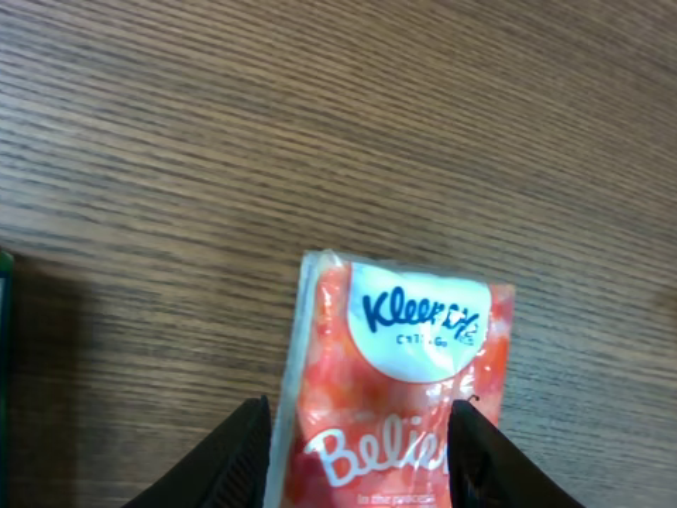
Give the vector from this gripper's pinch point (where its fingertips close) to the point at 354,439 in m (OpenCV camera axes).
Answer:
(0.000, 0.005, 0.003)

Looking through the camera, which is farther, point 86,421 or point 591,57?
point 591,57

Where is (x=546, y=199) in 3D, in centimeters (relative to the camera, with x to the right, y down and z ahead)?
(7.0, -1.8, 15.0)

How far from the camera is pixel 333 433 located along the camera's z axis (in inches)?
3.83

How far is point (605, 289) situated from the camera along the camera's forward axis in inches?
6.12

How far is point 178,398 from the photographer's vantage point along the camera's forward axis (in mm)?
119

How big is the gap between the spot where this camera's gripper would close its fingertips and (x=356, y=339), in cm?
1.7

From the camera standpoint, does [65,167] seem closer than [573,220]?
Yes

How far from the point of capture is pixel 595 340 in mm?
154

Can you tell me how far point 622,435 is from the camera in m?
0.157

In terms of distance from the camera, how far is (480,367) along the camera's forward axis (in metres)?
0.107

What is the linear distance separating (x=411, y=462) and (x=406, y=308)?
0.035 metres

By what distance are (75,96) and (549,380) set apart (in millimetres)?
160

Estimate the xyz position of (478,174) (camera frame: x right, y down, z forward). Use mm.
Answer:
(44, -25, 143)

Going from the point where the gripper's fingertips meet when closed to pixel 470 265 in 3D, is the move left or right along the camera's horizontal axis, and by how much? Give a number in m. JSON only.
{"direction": "right", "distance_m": 0.037}

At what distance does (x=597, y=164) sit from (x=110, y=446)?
17.2cm

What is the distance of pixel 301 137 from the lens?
12.8 cm

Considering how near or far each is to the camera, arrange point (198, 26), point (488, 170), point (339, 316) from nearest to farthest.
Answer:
point (339, 316) → point (198, 26) → point (488, 170)

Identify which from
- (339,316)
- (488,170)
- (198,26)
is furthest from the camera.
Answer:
(488,170)

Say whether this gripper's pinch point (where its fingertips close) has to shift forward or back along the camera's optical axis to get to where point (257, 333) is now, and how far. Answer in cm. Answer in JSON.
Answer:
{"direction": "forward", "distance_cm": 2.9}

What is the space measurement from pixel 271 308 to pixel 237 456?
2.17 inches

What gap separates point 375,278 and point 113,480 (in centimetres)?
8.2

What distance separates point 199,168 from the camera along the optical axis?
12.1cm

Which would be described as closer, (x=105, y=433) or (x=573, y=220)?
(x=105, y=433)

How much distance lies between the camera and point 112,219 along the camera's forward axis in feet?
0.378

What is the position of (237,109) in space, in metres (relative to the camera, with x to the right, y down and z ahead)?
(-0.027, -0.039, 0.124)

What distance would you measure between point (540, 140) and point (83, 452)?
0.160 meters
